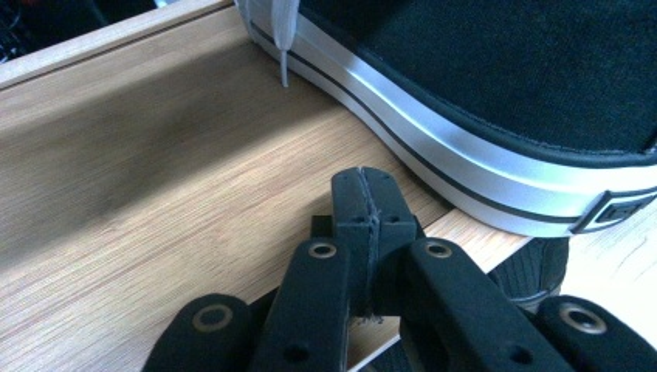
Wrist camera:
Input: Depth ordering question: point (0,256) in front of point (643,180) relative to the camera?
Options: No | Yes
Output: No
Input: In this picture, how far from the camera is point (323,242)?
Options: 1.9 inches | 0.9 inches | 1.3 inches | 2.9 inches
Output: 2.9 inches
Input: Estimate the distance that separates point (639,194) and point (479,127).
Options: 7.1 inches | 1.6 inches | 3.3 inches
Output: 1.6 inches
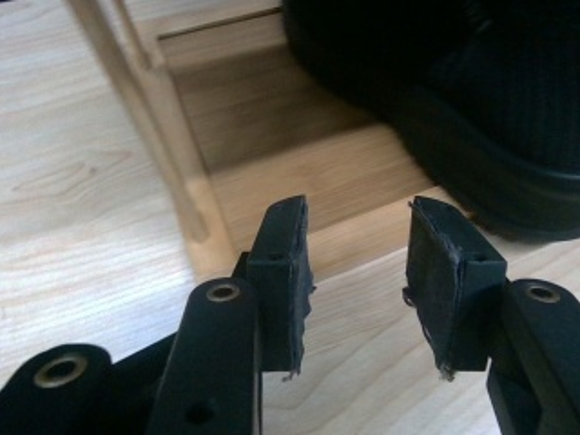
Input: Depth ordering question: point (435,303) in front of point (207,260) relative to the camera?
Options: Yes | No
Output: Yes
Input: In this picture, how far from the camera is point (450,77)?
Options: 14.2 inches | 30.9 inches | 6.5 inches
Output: 6.5 inches
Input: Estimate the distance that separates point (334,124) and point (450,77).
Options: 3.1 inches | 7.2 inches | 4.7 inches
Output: 3.1 inches
